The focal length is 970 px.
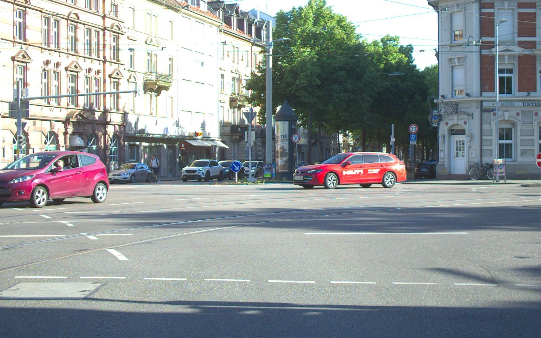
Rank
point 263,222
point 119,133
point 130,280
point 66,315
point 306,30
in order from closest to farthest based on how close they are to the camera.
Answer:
point 66,315 < point 130,280 < point 263,222 < point 306,30 < point 119,133

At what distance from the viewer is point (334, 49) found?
69.9 m

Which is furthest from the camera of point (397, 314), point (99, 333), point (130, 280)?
point (130, 280)

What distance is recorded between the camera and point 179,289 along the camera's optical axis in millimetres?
10227

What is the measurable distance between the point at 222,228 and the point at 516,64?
43.3 meters

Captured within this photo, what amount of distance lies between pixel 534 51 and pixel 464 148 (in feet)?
23.2

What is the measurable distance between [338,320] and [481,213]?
1426 centimetres

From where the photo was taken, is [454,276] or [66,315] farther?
[454,276]

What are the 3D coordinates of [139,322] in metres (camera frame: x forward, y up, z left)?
(8.37, -1.35, 1.12)

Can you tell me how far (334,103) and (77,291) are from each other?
6404cm

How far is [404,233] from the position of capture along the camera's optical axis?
17.3 metres

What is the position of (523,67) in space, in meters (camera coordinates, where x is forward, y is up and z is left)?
(57.63, 5.83, -15.19)

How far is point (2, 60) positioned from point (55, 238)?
45.4 m

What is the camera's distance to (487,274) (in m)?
11.9

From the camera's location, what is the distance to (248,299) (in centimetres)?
961

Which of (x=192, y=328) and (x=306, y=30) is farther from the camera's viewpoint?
(x=306, y=30)

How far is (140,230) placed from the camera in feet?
57.4

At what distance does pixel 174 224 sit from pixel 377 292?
9251mm

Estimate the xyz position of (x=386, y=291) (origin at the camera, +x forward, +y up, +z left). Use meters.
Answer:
(10.35, -1.34, -1.26)

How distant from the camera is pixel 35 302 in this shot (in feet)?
30.0

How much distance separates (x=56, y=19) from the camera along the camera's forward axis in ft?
216

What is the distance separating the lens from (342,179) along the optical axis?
1498 inches

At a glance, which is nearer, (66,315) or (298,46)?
(66,315)
